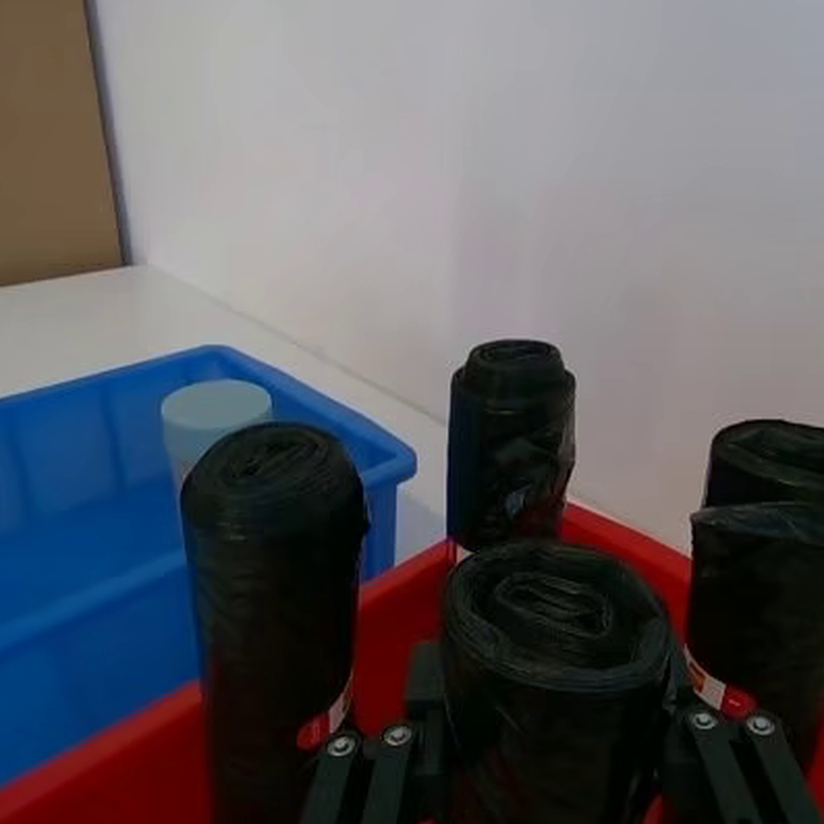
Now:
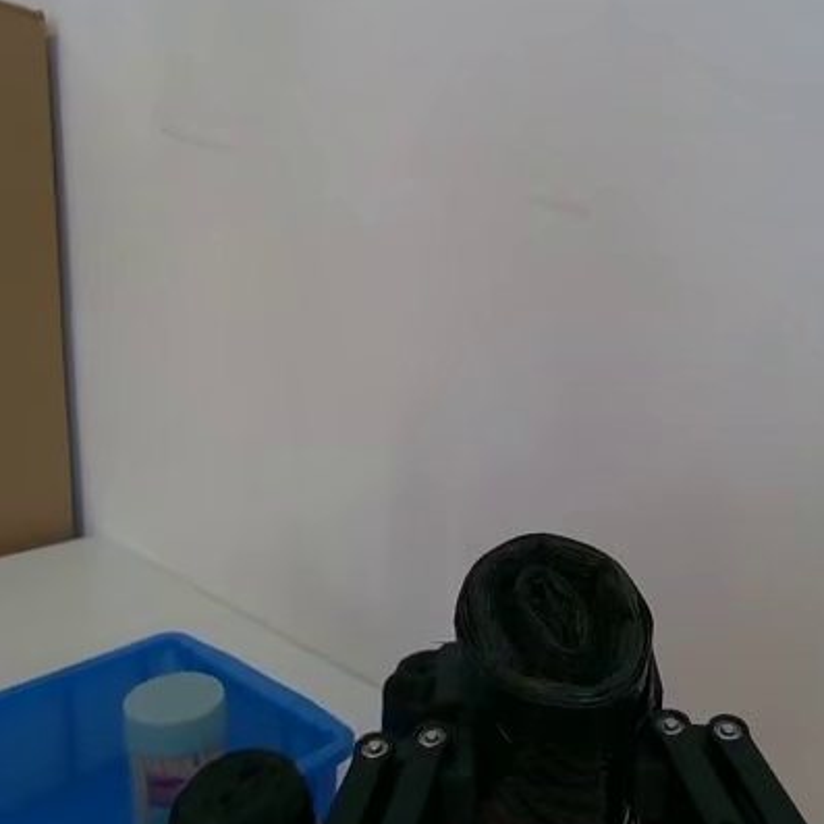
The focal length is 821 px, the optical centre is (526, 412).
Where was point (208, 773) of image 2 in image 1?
[229, 443]
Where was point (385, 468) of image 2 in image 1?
[454, 170]
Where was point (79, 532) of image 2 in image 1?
[128, 260]
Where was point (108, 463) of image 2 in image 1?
[151, 184]
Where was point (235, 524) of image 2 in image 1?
[287, 246]
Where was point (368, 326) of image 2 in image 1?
out of view
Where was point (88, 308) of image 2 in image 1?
out of view
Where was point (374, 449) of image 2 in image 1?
[442, 147]
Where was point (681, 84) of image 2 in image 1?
out of view
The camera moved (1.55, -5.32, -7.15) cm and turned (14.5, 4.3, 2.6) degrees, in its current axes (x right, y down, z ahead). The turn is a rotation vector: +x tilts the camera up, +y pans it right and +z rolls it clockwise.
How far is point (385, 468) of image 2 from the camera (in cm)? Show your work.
Match in image 1: (454, 170)
Lens distortion: small
Without the rotation = (454, 170) rotated by (-14.5, -4.3, -2.6) degrees = (389, 388)
Shift in y = 388 − 468 = -80 px
Pixels from centre = 388 − 412 = -24 px
Depth = (focal length × move down − pixels from centre × move ahead) ÷ shift = (821 × (-5.32) − (-24) × (-7.15)) ÷ (-80) = (-4367.72 − 171.6) ÷ (-80) = -4539.32 ÷ (-80) = 56.7 cm
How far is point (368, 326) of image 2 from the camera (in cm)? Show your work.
Match in image 1: out of view, so can't triangulate
Depth by eye ≈ 54.8 cm
